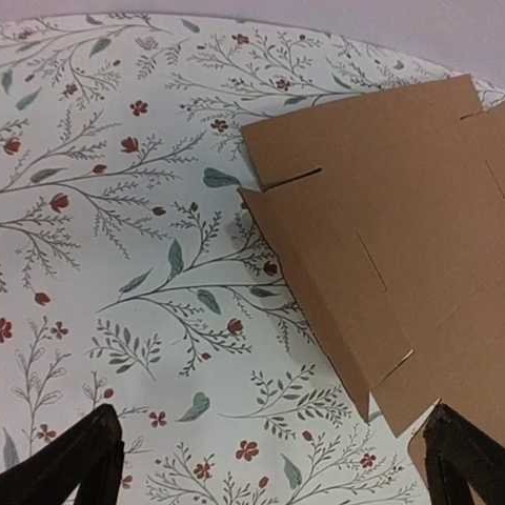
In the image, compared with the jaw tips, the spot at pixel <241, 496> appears lower.
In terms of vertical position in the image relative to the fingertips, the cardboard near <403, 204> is further up.
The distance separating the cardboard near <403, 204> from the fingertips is 297 millimetres.
